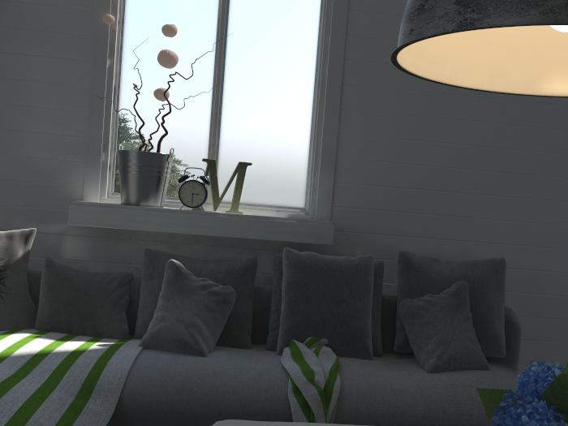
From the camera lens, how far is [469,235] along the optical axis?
4.42 metres

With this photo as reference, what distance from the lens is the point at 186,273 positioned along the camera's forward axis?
3.80 meters

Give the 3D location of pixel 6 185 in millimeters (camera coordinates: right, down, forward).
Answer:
(-1630, -160, 4354)

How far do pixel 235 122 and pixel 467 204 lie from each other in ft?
4.97

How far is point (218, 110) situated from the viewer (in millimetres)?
4420

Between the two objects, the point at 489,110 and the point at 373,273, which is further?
the point at 489,110

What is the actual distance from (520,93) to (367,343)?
7.77 ft

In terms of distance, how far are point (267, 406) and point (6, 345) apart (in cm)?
126

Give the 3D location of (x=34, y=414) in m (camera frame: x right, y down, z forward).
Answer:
(-0.90, 0.73, 2.63)

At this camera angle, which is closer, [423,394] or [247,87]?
[423,394]

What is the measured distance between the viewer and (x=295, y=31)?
14.6ft

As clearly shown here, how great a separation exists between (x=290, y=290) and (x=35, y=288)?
4.60ft

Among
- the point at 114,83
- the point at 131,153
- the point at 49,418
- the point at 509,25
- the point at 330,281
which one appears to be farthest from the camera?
the point at 114,83

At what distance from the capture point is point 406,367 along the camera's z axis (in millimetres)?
3627

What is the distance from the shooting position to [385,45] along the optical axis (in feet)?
14.4

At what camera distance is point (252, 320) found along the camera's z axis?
13.0 feet

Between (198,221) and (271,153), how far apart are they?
0.68 metres

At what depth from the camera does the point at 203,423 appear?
301 centimetres

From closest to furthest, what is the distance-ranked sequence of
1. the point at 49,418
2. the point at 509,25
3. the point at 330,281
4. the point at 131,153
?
the point at 509,25
the point at 49,418
the point at 330,281
the point at 131,153

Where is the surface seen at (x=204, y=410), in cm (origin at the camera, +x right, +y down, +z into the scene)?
(-34, 84, 303)

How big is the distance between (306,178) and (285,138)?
28 centimetres

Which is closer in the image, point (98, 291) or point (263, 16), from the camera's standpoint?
point (98, 291)

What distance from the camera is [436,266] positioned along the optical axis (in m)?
4.00
